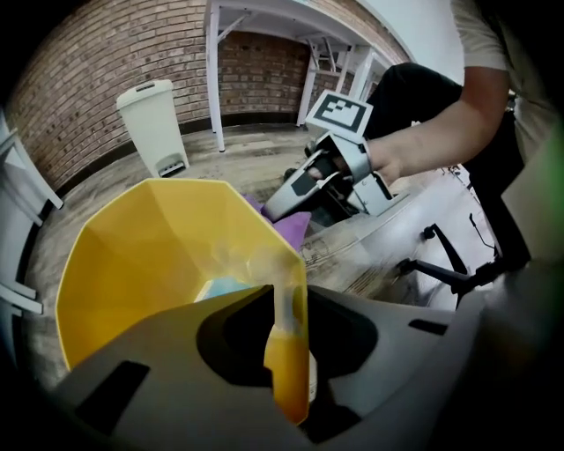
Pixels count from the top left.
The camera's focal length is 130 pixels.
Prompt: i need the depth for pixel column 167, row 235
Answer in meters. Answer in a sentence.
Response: It's roughly 0.128 m from the lens.

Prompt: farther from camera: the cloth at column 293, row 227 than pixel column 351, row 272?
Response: no

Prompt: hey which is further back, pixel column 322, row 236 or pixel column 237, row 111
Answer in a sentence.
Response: Pixel column 237, row 111 is deeper.

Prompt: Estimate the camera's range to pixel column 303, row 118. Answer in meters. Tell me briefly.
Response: Maybe 1.050 m.

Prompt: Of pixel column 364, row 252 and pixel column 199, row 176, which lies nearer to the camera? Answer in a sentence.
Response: The nearer one is pixel column 364, row 252.

